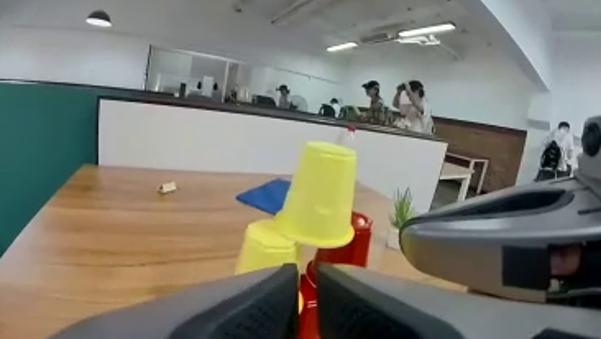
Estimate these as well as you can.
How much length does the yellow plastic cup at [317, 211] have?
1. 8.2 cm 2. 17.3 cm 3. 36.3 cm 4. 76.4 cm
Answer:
1
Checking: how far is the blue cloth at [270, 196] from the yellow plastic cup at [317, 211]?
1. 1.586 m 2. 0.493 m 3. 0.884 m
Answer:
2
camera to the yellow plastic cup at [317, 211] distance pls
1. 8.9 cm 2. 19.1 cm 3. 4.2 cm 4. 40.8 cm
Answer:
2
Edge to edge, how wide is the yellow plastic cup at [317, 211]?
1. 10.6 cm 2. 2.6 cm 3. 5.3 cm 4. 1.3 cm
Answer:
3
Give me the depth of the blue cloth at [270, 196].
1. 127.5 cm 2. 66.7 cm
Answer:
2
